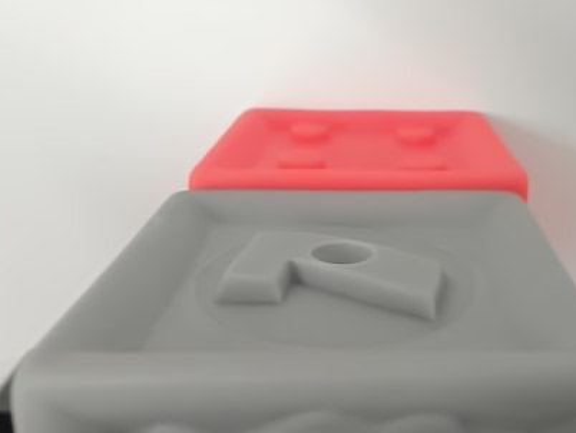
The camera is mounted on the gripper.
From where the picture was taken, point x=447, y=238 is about 103 millimetres away.
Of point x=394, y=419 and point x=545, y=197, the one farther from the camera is point x=545, y=197.
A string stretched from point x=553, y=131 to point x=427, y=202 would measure 64 millimetres.
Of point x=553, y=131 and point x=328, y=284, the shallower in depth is point x=328, y=284.
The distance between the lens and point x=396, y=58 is 158 millimetres.
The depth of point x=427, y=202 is 110 millimetres.
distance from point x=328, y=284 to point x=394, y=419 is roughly 23 millimetres
